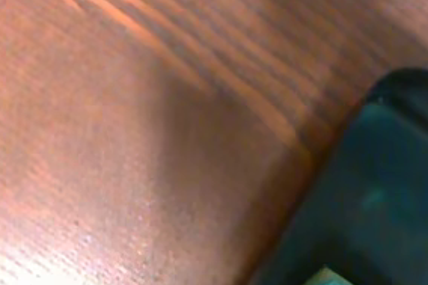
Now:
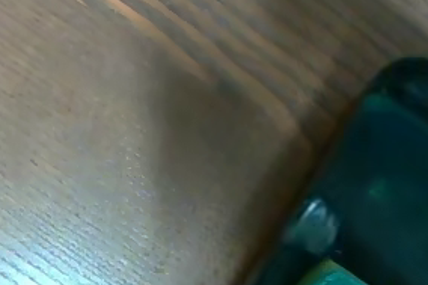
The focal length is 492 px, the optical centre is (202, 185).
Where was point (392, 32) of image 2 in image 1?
[389, 42]
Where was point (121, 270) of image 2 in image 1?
[120, 279]
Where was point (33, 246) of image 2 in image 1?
[33, 254]
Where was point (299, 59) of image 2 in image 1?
[297, 69]
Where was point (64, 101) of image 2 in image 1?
[63, 110]
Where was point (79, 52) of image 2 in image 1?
[78, 61]
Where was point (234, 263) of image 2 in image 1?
[232, 271]
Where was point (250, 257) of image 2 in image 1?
[249, 265]
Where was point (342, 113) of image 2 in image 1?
[340, 123]
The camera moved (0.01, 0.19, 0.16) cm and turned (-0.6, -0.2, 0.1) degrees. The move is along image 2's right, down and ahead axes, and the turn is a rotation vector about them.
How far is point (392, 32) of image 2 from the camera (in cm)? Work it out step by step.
In image 1: (389, 42)
Lens distortion: small
Corrected for the turn = (389, 42) rotated by (0.6, 0.2, -0.1) degrees = (391, 36)
Disparity in y = 36 − 32 = 4 px, too small to triangulate
Depth ≈ 26.0 cm
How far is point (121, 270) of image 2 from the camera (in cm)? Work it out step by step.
In image 1: (120, 279)
Lens distortion: small
Corrected for the turn = (120, 279) rotated by (0.6, 0.2, -0.1) degrees = (122, 274)
Disparity in y = 274 − 270 = 4 px, too small to triangulate
Depth ≈ 24.2 cm
